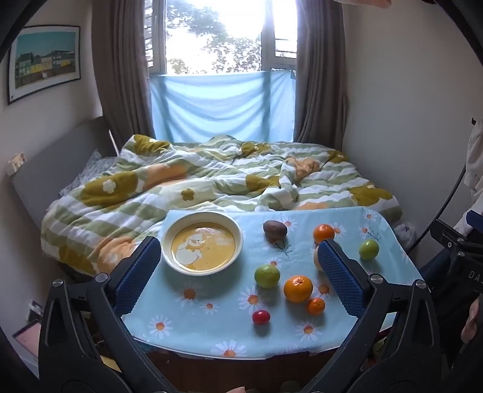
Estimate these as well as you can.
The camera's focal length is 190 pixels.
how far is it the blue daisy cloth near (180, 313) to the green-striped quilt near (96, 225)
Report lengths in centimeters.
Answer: Around 64.7 centimeters.
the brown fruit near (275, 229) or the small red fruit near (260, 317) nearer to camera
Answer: The nearer one is the small red fruit.
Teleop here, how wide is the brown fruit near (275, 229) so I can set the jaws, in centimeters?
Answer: Just about 6.1 centimeters.
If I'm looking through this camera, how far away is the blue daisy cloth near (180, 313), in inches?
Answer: It's about 11.4 inches away.
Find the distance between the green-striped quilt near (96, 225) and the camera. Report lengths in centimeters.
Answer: I'd estimate 64.5 centimeters.
